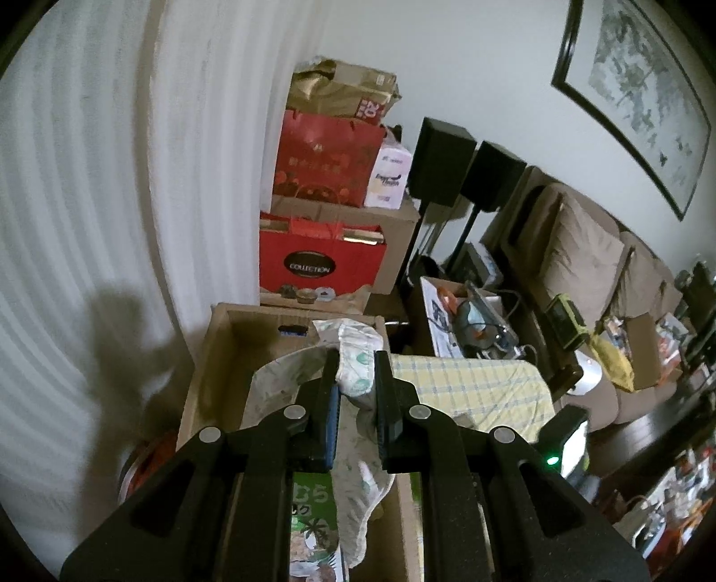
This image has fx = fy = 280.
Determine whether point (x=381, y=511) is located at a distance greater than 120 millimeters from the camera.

yes

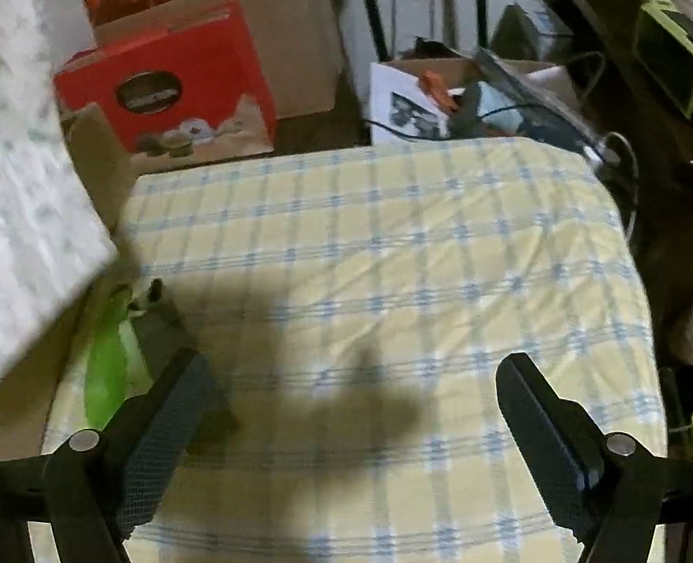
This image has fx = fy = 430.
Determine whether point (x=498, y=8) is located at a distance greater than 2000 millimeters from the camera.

no

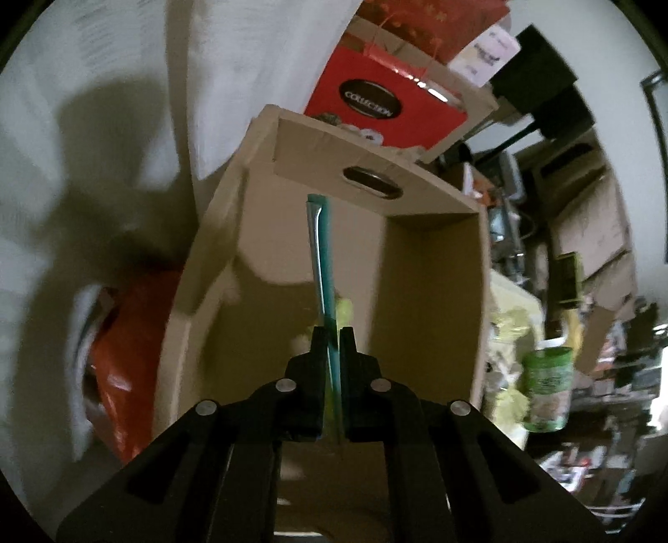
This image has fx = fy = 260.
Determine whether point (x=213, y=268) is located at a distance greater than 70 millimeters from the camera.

yes

